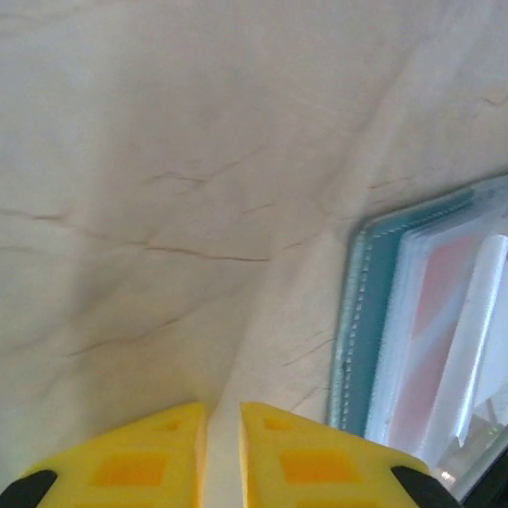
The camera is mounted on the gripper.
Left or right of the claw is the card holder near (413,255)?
right

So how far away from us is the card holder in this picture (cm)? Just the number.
10.9

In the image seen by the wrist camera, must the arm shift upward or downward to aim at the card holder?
up

